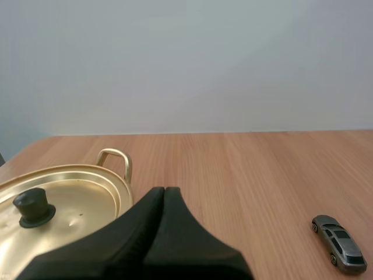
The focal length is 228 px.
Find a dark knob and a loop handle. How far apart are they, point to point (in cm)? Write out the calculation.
Dark knob: at (34, 208), depth ≈ 18.9 cm
Loop handle: at (116, 160), depth ≈ 41.4 cm
Gap across the image ≈ 1.9 cm
Depth gap = 41.4 − 18.9 = 22.5 cm
Distance = √(gap across the image² + depth gap²) = √(1.9² + 22.5²) = 22.6 cm
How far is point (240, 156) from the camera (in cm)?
41.7
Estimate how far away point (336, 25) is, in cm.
40.1
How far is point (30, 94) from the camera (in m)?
0.468
